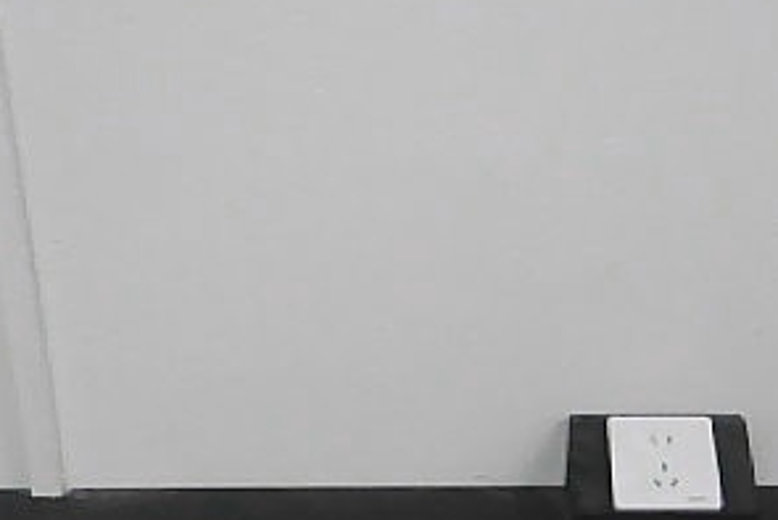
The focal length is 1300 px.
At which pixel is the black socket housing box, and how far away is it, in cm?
(628, 476), 102.8 cm
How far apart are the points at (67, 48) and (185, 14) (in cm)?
9.3
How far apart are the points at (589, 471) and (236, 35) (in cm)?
42.6
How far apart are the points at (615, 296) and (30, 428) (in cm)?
49.2
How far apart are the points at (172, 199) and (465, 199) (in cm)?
22.4
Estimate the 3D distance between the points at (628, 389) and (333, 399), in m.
0.244
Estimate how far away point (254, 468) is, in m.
1.097
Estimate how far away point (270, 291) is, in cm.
103.0
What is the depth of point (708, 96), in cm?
96.9
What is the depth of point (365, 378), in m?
1.064
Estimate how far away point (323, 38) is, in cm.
94.7
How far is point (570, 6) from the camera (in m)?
0.944
